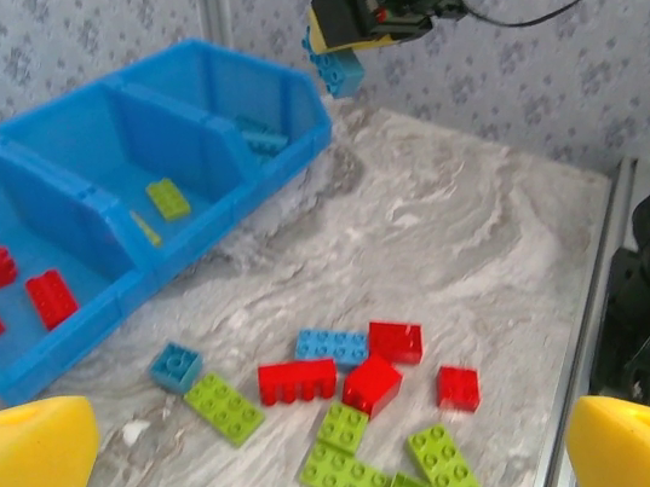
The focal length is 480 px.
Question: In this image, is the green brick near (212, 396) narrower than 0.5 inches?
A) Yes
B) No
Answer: B

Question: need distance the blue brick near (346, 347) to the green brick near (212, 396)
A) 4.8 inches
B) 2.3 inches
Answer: A

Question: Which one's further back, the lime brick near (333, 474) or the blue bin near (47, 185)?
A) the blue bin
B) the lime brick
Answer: A

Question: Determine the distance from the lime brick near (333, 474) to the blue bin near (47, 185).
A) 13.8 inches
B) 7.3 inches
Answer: A

